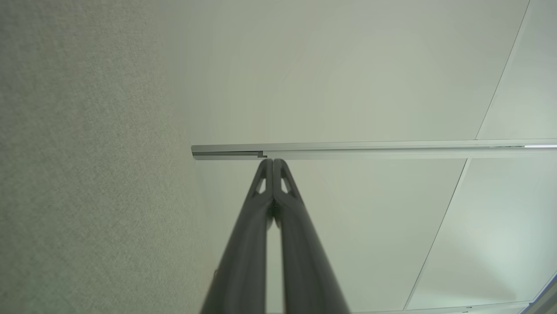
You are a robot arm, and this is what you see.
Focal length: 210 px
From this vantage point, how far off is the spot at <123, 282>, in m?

0.209

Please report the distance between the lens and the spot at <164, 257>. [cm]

29.0

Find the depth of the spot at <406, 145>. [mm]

744

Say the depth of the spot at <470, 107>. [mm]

707

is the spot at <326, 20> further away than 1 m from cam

nope

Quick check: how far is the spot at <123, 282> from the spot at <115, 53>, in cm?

23.3

